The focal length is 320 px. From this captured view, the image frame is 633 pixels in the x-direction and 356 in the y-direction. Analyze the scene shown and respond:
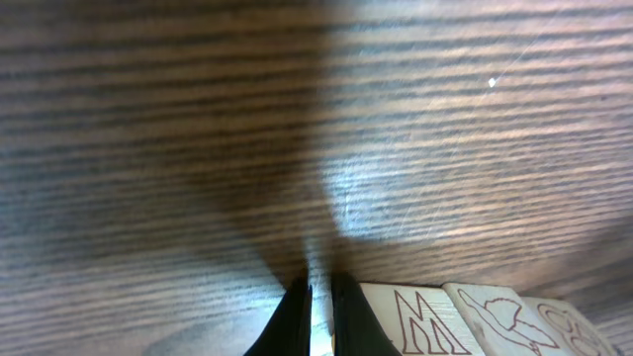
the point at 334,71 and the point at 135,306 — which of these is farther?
the point at 135,306

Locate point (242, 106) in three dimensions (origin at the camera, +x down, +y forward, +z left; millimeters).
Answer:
(-15, 66, 16)

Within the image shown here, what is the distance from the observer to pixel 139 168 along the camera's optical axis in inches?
2.73

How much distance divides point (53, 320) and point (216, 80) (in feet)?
0.267

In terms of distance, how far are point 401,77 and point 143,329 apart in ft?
0.324

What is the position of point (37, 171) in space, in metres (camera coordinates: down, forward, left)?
(-0.002, 0.066, 0.058)

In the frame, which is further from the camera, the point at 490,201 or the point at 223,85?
the point at 490,201

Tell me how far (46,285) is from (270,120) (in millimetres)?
71

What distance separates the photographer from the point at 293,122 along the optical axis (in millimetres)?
70

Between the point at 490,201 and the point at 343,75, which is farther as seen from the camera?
the point at 490,201

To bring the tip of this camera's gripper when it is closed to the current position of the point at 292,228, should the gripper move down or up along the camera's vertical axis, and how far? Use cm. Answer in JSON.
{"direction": "up", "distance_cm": 2.1}

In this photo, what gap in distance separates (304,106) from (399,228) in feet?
0.147

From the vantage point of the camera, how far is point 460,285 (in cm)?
10.6

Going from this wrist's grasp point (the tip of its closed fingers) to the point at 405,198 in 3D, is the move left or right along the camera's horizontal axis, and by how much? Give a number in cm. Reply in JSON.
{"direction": "right", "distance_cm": 2.4}

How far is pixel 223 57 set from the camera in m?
0.061

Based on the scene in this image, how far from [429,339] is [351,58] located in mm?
75

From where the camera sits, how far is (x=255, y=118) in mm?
68

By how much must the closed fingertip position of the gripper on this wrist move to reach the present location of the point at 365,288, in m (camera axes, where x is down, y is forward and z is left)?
(-0.001, 0.002, -0.015)

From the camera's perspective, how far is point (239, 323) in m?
0.099

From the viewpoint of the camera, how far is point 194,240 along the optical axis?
0.266ft

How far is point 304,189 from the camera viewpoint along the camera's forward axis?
0.079m

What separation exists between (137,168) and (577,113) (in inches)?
4.19

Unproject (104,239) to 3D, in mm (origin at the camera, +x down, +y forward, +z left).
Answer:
(15, 77, 51)

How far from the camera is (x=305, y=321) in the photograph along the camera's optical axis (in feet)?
0.236

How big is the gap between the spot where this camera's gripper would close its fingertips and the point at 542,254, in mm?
77
